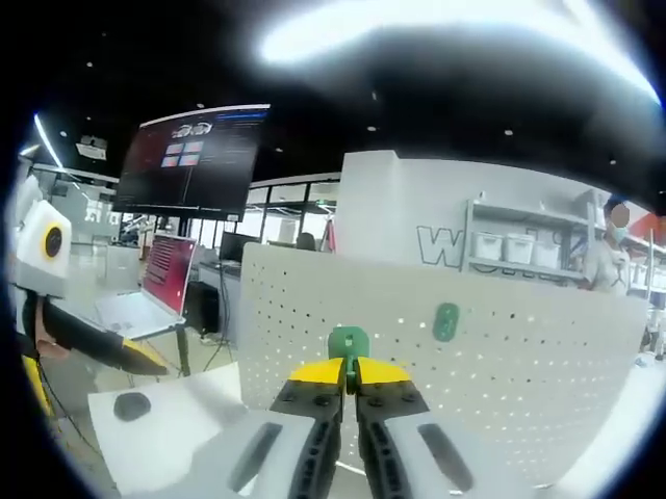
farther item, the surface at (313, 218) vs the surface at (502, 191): the surface at (313, 218)
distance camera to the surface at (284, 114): 7.5 ft
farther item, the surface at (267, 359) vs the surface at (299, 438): the surface at (267, 359)
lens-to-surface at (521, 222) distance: 6.4 ft
